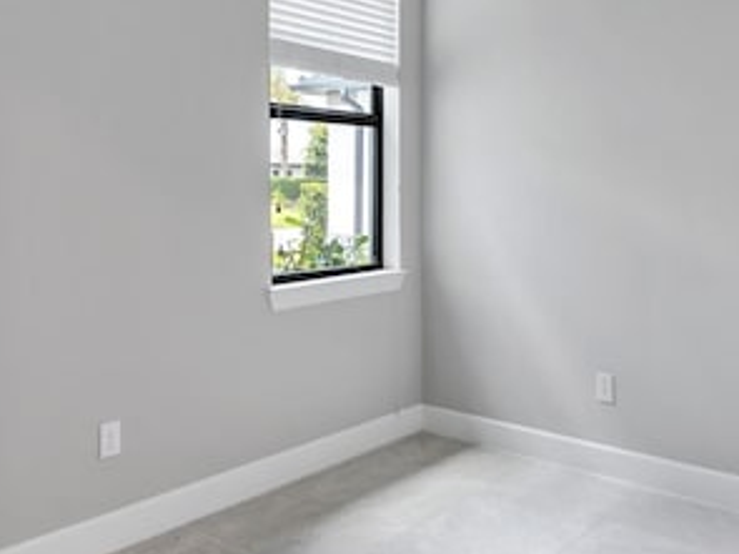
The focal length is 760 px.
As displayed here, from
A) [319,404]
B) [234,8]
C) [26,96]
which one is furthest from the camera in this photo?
[319,404]

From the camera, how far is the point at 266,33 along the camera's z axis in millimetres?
3005

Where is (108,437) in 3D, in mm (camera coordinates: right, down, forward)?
(-863, 525, 2703)

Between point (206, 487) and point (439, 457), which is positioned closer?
point (206, 487)

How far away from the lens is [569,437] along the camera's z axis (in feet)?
11.1

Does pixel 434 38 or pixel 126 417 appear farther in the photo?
pixel 434 38

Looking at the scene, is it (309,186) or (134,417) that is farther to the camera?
(309,186)

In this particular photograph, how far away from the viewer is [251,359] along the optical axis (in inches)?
124

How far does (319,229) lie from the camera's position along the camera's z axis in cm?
352

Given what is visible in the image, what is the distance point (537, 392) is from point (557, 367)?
16 centimetres

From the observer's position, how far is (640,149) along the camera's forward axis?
3.04 m

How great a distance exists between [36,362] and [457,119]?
2.13 meters

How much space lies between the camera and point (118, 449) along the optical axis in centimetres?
274

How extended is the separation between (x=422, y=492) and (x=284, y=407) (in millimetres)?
660

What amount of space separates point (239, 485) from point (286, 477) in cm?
24

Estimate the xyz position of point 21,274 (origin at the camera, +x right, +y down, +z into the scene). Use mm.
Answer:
(-1058, -18, 2433)

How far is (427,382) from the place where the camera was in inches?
154

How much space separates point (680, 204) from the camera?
296 centimetres

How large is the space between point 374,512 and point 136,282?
1227mm

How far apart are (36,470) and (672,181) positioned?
8.16 feet

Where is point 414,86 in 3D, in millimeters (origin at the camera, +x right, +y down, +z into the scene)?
(232, -956, 3732)

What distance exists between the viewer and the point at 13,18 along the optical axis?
233 cm

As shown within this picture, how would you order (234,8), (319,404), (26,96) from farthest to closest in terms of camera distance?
(319,404) > (234,8) > (26,96)
